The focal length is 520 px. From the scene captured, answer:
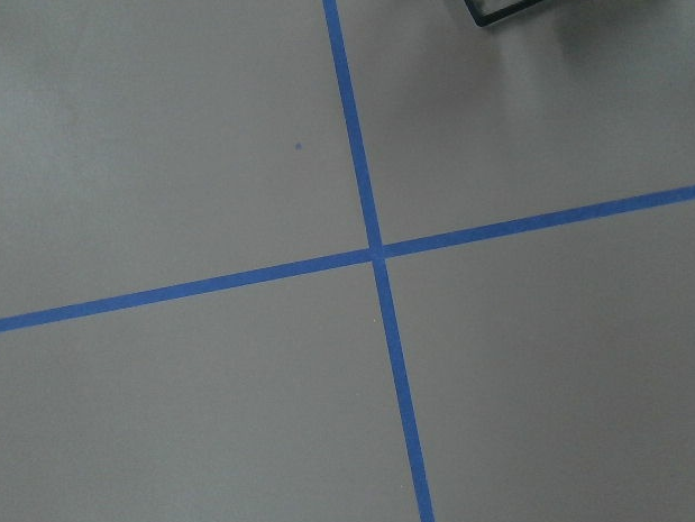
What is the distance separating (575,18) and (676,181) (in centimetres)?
14.3

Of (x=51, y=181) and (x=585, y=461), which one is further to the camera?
(x=51, y=181)

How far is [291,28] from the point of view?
40.4 centimetres

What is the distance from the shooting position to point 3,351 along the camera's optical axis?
40.0cm

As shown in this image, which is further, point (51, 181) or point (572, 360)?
point (51, 181)

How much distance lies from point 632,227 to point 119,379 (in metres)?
0.399

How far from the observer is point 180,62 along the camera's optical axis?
1.333 ft

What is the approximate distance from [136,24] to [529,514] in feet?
1.562

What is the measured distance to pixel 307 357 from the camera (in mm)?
389

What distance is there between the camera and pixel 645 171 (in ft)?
1.261

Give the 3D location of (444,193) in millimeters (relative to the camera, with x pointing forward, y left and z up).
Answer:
(390, -72, 50)

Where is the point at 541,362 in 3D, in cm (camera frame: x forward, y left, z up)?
(38.0, -14.2, -7.4)

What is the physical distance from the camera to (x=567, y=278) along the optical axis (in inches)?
15.07

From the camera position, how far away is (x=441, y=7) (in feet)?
1.305

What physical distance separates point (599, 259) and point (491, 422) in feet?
0.469

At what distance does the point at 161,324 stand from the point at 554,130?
330 mm

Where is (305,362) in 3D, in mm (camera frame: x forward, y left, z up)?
(389, 31, -75)

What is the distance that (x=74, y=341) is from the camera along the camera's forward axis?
398mm

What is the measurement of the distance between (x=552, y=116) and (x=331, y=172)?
0.171 meters

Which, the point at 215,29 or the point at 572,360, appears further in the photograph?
the point at 215,29

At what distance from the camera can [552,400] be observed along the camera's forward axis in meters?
0.379
